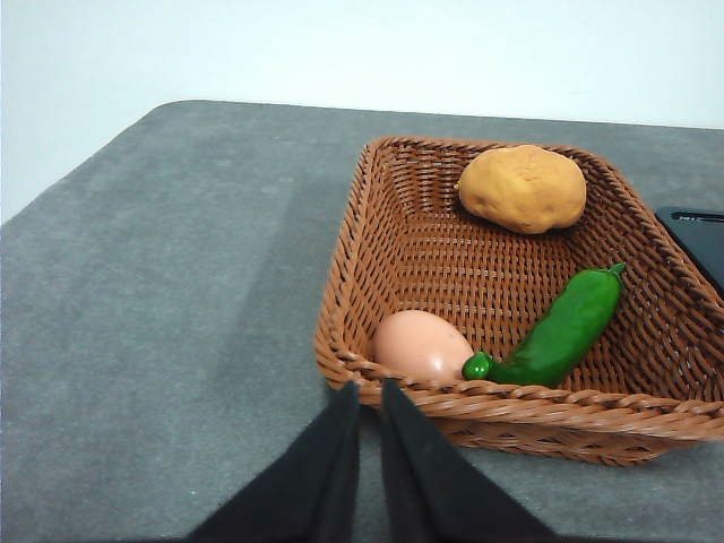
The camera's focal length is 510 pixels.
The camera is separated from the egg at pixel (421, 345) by 24.0 cm.
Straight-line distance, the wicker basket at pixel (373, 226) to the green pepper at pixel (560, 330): 13.0 cm.
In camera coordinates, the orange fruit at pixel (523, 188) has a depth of 37.0 cm.
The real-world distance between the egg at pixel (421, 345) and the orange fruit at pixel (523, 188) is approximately 18.2 cm.
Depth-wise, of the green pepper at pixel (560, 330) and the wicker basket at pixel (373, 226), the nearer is the green pepper.
